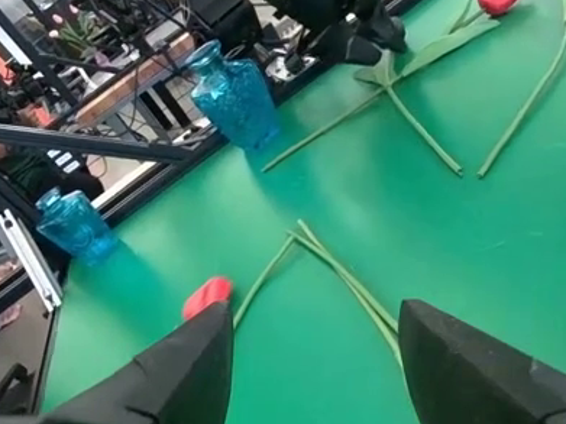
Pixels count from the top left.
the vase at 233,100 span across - 3.1 inches
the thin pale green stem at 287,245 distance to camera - 15.4 inches
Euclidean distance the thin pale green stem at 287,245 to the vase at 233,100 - 9.0 inches
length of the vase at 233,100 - 5.2 inches
